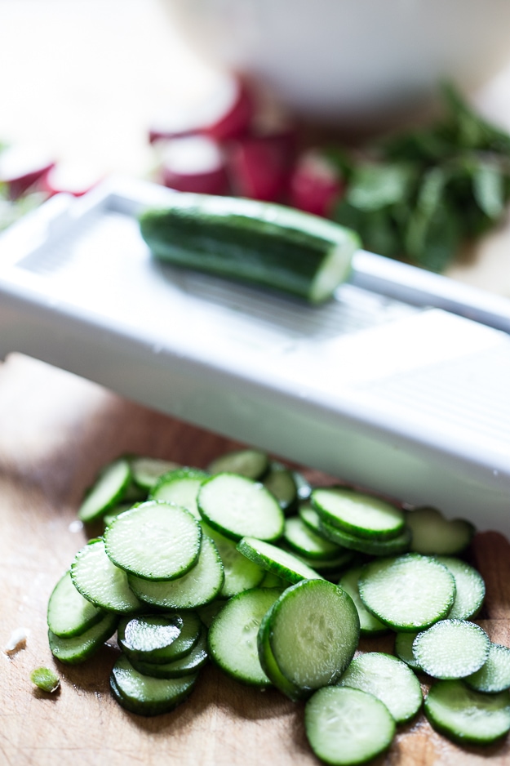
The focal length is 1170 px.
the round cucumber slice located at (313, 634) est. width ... 3.4 cm
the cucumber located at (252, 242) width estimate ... 2.9 cm
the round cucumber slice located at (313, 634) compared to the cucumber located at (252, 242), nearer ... the round cucumber slice
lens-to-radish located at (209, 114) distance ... 54.2 cm
